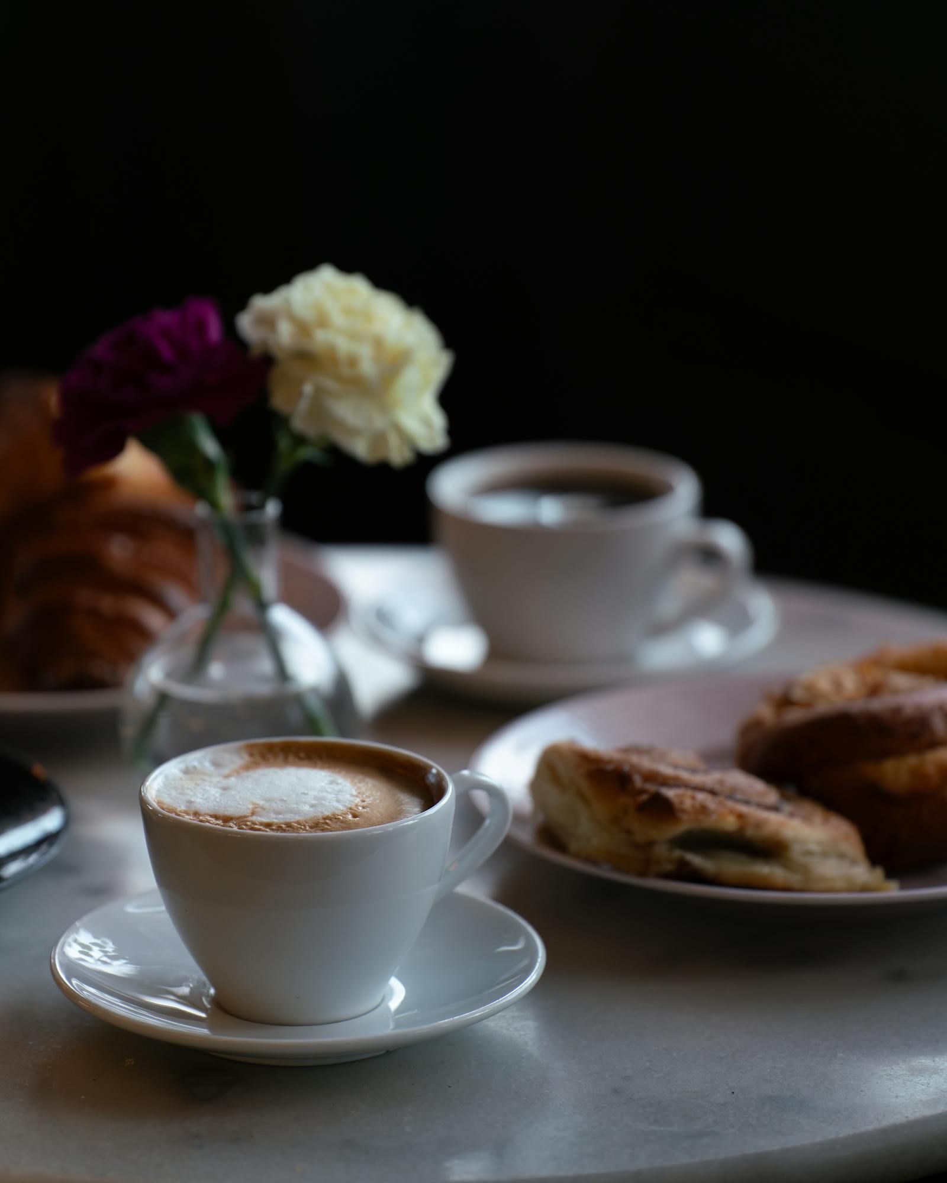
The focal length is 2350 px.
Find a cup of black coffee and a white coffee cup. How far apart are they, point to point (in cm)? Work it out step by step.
Cup of black coffee: at (576, 544), depth ~ 94.4 cm
White coffee cup: at (311, 895), depth ~ 61.8 cm
Gap in the image plane ~ 13.0 cm
Depth gap = 94.4 - 61.8 = 32.6 cm
Total distance = sqrt(gap in the image plane**2 + depth gap**2) = sqrt(13.0**2 + 32.6**2) = 35.1 cm
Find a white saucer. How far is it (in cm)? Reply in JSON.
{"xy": [187, 1015], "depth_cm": 63.2}
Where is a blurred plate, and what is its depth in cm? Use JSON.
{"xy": [483, 674], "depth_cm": 91.8}
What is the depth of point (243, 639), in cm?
81.9
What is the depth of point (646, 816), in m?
0.698
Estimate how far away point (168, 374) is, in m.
0.748
